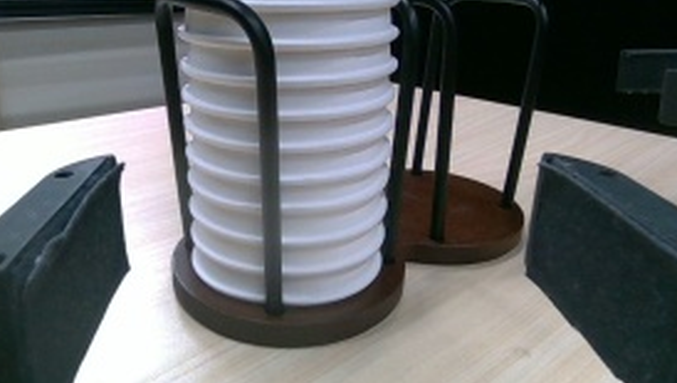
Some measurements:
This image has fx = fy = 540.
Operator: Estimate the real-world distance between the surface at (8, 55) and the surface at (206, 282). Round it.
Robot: I'd say 140 cm.
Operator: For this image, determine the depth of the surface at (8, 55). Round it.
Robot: Approximately 130 cm.
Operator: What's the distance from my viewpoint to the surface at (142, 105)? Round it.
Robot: I'd say 160 cm.
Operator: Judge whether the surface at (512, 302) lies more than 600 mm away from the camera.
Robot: No.
